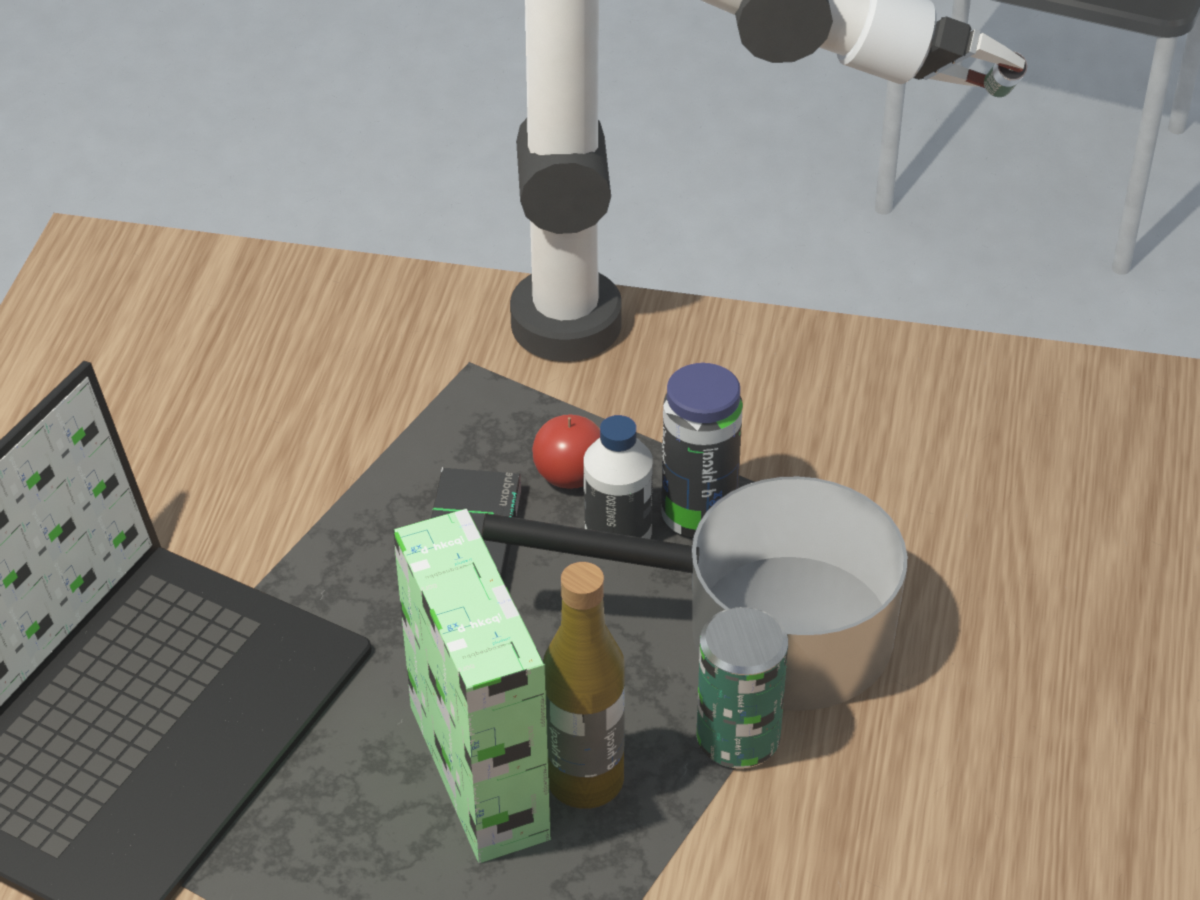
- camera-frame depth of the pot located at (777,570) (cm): 194
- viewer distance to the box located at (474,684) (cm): 159
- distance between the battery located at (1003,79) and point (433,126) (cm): 194
